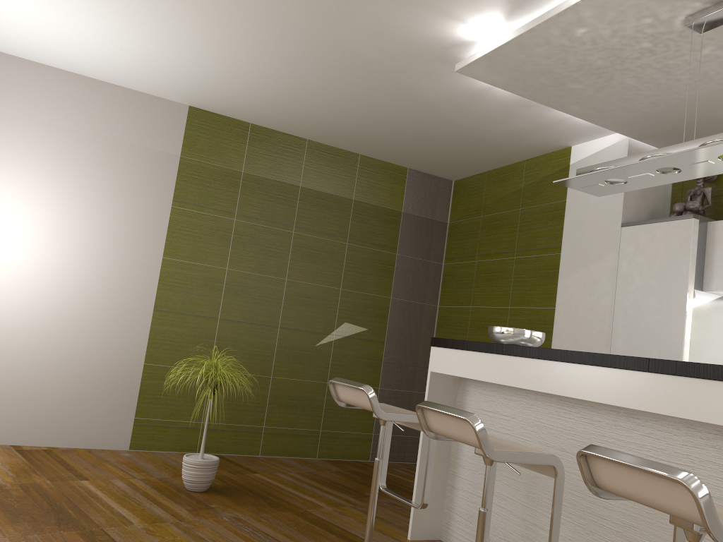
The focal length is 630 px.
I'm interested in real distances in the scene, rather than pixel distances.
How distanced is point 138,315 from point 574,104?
347 cm

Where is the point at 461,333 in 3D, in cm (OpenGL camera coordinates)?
(90, -56, -566)

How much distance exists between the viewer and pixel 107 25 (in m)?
3.84

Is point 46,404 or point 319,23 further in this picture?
point 46,404

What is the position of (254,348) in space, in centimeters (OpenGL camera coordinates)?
(-89, -65, -523)

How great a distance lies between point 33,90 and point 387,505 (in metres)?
3.88

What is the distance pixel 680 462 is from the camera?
92.9 inches

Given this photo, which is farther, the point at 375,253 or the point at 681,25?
the point at 375,253

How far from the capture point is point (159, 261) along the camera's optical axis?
4.92 m

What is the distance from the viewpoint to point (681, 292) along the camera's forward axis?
376 cm

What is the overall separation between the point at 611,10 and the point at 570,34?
0.27m

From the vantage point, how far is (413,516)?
3.50m

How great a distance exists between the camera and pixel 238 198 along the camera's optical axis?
522 cm

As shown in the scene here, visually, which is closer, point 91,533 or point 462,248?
point 91,533

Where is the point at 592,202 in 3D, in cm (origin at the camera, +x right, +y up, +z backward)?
(167, 50, -452)

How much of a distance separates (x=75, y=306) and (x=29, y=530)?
2.10 m

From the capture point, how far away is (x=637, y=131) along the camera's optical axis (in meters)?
4.13

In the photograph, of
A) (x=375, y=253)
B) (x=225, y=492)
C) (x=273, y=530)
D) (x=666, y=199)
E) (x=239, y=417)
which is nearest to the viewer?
(x=273, y=530)

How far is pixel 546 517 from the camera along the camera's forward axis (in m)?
2.90

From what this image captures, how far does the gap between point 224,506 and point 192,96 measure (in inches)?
119

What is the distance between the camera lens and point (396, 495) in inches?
127

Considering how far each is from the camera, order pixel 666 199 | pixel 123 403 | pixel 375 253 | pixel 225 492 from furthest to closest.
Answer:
pixel 375 253
pixel 123 403
pixel 666 199
pixel 225 492

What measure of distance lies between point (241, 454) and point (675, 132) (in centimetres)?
401
